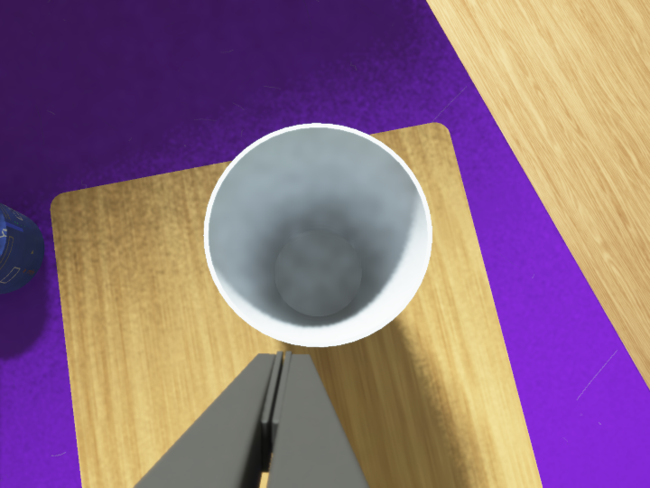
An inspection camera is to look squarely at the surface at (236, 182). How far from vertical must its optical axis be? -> 86 deg
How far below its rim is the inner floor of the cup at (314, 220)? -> 5.2 inches
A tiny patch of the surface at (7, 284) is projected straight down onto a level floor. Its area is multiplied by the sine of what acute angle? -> 2 deg
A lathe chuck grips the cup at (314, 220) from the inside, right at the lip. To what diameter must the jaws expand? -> 3.7 inches
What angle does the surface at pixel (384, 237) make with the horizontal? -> 81 deg
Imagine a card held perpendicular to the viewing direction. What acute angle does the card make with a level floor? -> 11 deg
